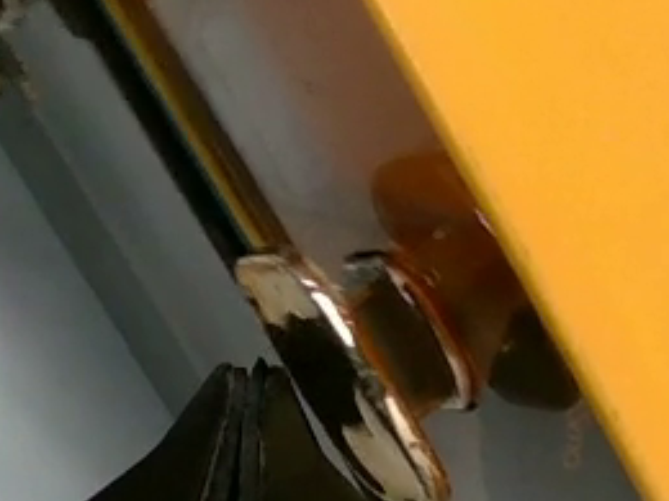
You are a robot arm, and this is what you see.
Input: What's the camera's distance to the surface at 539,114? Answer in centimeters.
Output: 10 cm
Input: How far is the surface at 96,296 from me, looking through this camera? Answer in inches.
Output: 12 in
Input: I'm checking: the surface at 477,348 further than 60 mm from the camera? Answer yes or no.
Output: yes
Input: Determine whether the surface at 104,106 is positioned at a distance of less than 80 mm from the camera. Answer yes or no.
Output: no
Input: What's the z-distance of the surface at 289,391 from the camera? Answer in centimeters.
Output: 13 cm
